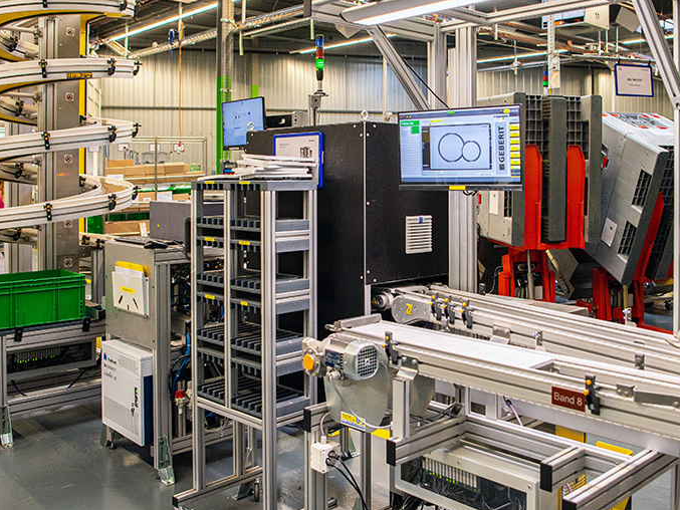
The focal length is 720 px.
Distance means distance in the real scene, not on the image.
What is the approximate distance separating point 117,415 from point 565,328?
8.44ft

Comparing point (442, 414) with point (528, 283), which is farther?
point (528, 283)

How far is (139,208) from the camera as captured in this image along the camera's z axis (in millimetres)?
8573

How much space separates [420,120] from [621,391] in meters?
1.77

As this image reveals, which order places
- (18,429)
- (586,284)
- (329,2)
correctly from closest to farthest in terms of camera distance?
(329,2) < (18,429) < (586,284)

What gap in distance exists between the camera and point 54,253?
5242 millimetres

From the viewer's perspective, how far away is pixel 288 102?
54.3 feet

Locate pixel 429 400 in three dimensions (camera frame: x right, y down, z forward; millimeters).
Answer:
(315, 510, 2501)

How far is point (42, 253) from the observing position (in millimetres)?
5214

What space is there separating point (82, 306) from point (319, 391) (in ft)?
6.22

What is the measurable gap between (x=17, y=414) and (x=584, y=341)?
3.52 meters

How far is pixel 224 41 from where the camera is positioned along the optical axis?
32.3ft

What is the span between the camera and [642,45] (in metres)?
14.1

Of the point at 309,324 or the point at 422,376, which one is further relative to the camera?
the point at 309,324

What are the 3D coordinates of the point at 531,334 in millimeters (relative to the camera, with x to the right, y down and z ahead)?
(745, 310, 2749)

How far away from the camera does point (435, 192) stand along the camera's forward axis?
12.6ft

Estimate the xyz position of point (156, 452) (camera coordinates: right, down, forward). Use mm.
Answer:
(-973, 1047, 3839)

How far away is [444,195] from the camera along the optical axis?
3.89 meters

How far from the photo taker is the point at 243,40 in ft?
51.3

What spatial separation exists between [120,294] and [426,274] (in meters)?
1.72

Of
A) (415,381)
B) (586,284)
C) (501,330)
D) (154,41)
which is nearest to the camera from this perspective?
(415,381)

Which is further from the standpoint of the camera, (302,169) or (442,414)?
(302,169)

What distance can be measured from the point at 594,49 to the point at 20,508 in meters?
10.7
